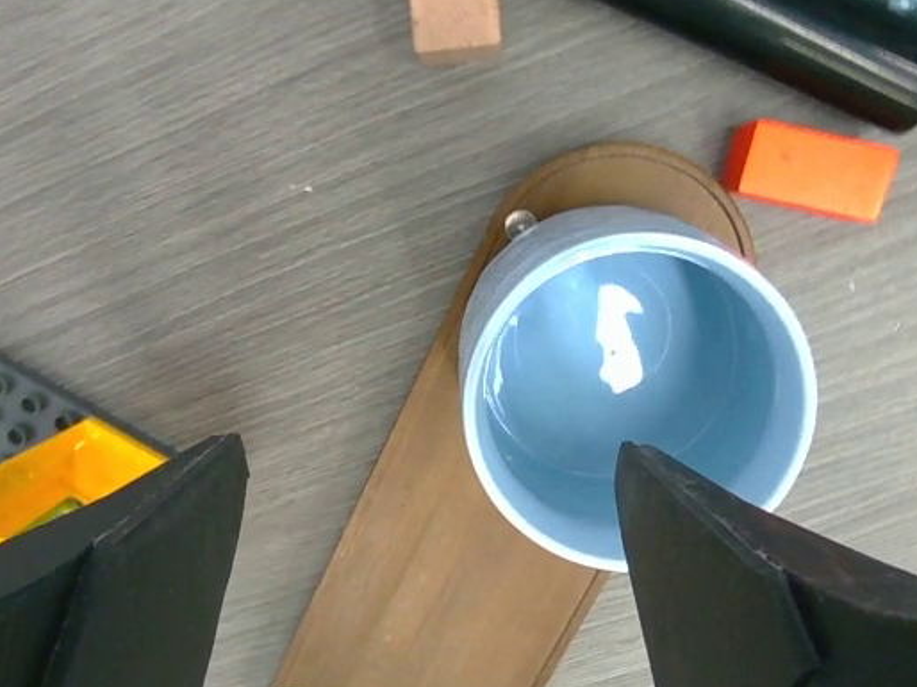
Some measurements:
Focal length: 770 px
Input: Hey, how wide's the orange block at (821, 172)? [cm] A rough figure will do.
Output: 3
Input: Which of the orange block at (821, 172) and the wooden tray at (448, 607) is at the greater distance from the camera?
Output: wooden tray
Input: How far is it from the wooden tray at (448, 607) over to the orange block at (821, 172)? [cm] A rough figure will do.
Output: 21
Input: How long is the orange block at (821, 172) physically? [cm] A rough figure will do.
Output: 5
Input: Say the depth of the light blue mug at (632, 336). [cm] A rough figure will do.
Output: 28
